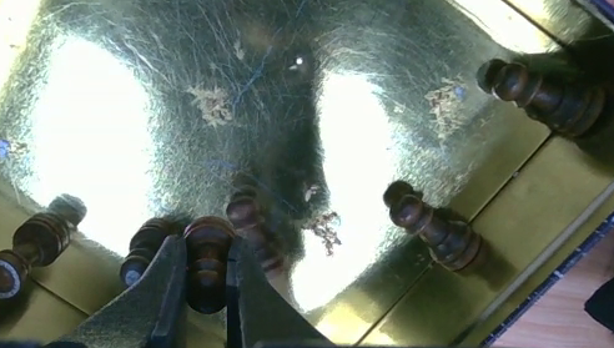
the spot at pixel (370, 161)–the gold tin at (121, 35) distance:
9 cm.
the spot at pixel (291, 154)–the spot at pixel (221, 25) distance:
5 cm.
the spot at pixel (181, 318)–the spot at pixel (276, 191) distance:
10 cm.
depth of the gold tin at (121, 35):
16 cm.
front-most of the spot at pixel (181, 318), the spot at pixel (246, 129):
The spot at pixel (181, 318).
the spot at pixel (370, 161) observed depth:
18 cm.
